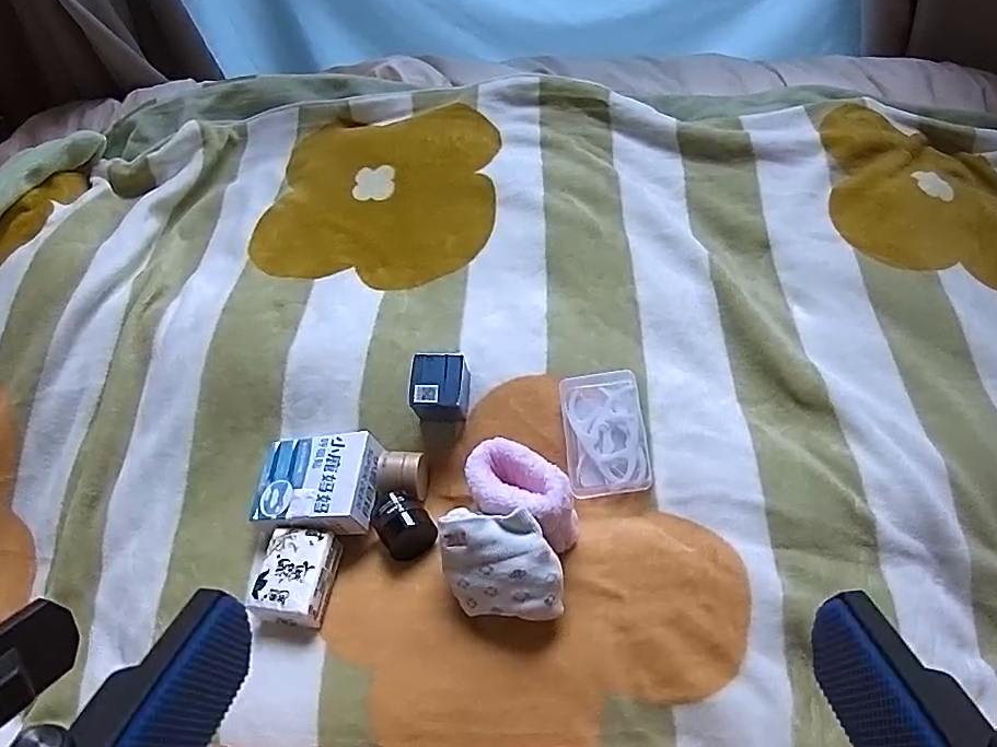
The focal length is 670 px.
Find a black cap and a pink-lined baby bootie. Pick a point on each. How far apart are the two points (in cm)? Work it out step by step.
Black cap: pixel (406, 533), depth ≈ 41.4 cm
Pink-lined baby bootie: pixel (503, 474), depth ≈ 41.6 cm
Offset across the image ≈ 7.2 cm
Depth offset = 41.6 − 41.4 = 0.2 cm
Total distance = √(offset across the image² + depth offset²) = √(7.2² + 0.2²) = 7.2 cm
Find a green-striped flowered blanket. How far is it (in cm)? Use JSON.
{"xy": [984, 380], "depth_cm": 43.5}
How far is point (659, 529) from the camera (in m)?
0.412
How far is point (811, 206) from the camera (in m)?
0.567
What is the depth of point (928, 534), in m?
0.372
